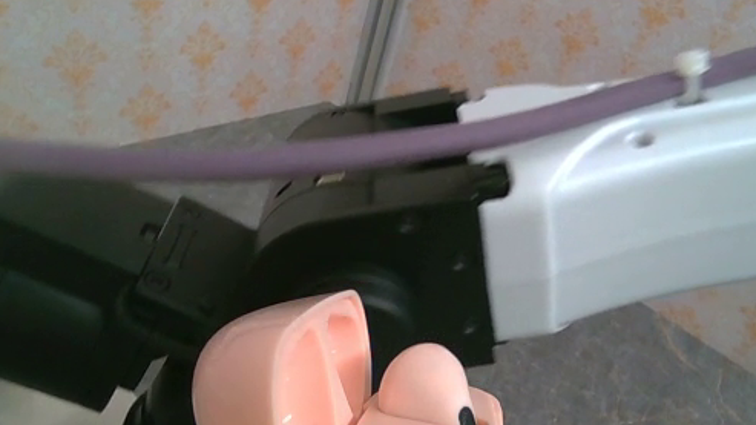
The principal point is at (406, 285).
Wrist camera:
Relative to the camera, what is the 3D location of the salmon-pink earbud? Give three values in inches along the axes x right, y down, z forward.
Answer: (0.1, 0.5, 3.2)
